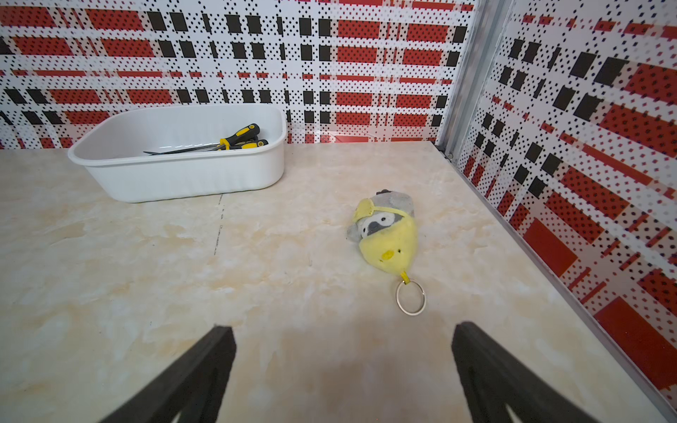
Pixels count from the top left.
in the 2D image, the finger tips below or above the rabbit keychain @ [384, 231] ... Below.
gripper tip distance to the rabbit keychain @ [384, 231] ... 13.4 centimetres.
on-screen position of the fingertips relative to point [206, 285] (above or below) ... Below.
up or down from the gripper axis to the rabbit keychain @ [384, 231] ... Down.
